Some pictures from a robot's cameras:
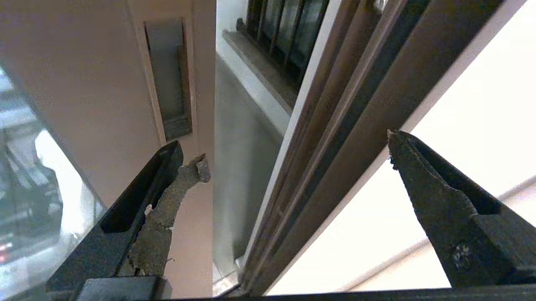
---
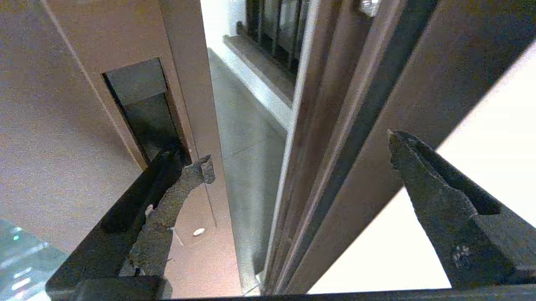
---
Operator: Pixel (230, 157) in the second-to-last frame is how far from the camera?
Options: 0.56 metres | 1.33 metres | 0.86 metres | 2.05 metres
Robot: 1.33 metres
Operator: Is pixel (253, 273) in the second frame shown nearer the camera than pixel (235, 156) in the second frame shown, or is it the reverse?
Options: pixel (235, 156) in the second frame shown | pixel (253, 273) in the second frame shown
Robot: pixel (253, 273) in the second frame shown
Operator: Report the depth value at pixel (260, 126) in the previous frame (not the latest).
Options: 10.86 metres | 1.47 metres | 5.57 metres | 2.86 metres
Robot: 1.47 metres
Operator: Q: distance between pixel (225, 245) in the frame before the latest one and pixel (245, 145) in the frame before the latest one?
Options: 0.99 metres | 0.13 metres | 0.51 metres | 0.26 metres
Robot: 0.51 metres
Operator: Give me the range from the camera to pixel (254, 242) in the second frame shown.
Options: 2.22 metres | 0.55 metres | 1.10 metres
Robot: 1.10 metres
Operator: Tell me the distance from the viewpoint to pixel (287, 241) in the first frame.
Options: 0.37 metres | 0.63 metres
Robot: 0.63 metres
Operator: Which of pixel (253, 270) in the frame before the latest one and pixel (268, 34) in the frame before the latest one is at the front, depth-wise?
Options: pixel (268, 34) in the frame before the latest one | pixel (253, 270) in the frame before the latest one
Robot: pixel (253, 270) in the frame before the latest one
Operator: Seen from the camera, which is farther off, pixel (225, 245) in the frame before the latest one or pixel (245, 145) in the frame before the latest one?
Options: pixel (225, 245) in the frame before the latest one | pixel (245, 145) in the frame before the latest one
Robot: pixel (245, 145) in the frame before the latest one
